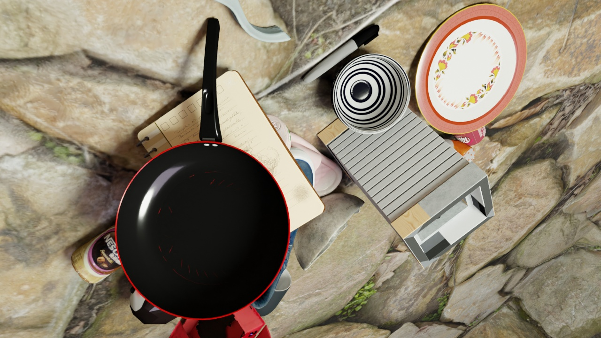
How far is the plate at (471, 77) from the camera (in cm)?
77.0
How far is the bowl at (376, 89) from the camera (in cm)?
67.5
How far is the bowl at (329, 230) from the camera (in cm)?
84.3
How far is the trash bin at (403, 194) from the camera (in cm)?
71.6
